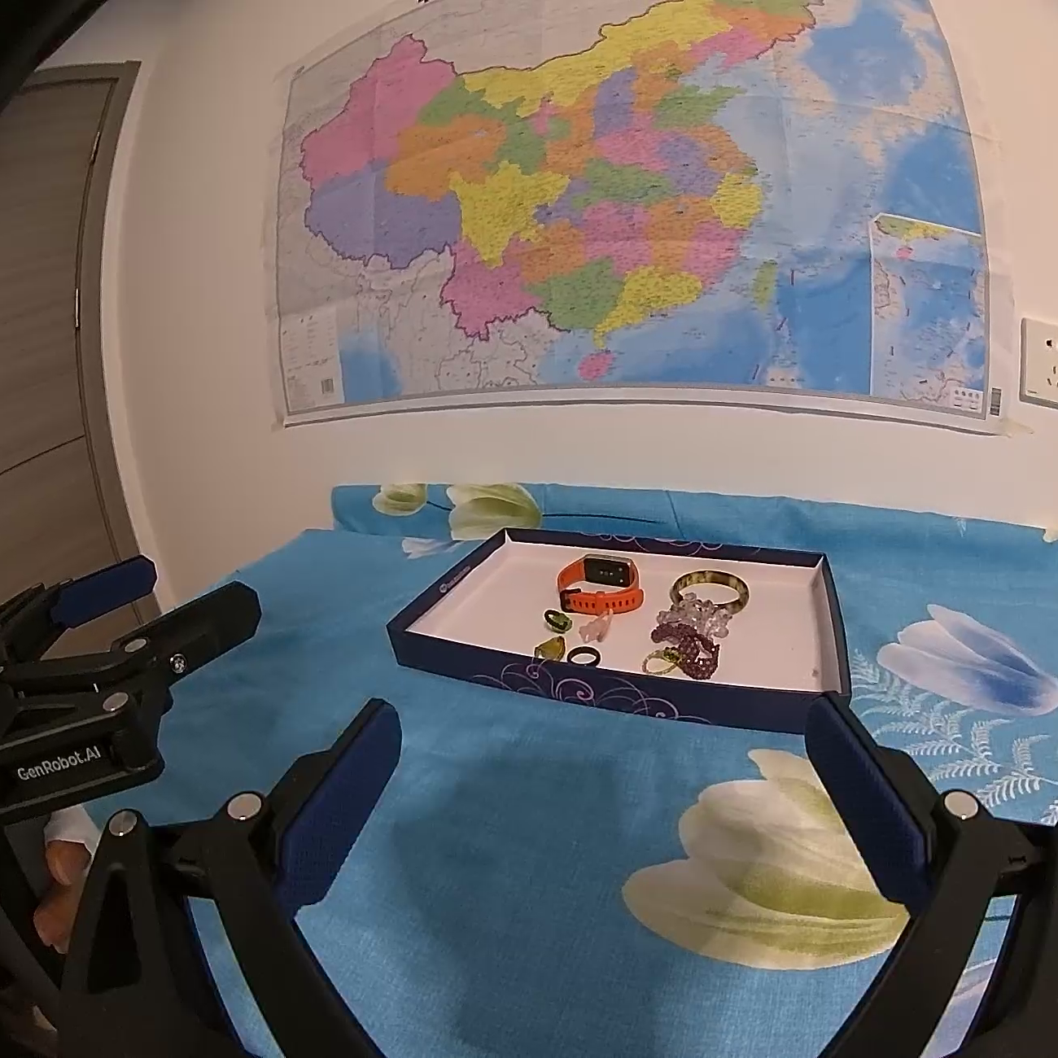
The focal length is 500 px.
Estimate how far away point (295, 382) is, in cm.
60.6
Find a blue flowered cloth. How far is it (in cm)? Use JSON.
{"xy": [558, 880], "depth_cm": 18.6}
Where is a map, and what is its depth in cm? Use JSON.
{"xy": [735, 200], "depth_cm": 37.4}
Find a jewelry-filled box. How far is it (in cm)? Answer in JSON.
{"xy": [758, 633], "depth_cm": 34.9}
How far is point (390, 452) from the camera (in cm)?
60.6
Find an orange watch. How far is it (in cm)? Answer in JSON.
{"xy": [613, 570], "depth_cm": 41.8}
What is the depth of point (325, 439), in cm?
63.0
